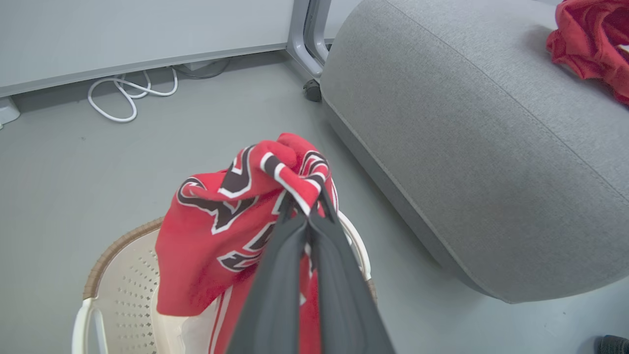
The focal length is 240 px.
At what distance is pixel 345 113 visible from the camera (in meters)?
0.500

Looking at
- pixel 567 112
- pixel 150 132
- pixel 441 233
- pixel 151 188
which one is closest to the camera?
pixel 567 112

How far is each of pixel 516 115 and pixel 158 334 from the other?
1.800ft

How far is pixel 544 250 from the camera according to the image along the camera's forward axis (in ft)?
0.904

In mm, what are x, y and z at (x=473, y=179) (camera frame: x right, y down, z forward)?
(214, 11, 320)

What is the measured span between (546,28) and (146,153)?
0.787 m

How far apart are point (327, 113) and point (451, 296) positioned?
0.470 m

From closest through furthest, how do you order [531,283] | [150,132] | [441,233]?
[531,283] → [441,233] → [150,132]

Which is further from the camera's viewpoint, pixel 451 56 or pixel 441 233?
pixel 441 233

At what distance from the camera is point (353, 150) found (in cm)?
54.6

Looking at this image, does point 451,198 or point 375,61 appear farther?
point 375,61

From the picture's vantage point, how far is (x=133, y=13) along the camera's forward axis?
44.7 cm

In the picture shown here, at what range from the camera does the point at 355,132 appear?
49.2cm

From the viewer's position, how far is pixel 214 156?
525 millimetres

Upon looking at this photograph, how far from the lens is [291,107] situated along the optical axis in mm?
674

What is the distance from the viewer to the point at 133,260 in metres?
0.281

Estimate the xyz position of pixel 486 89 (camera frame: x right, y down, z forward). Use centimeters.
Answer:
(21.6, -10.3, 29.7)

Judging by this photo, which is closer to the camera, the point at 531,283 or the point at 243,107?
the point at 531,283

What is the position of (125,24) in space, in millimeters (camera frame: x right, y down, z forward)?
(-378, -291, 453)

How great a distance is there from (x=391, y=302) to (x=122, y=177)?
56.4cm

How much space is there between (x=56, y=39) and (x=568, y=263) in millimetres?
860

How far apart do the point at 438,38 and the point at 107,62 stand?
0.635 m

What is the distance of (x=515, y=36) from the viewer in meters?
0.338
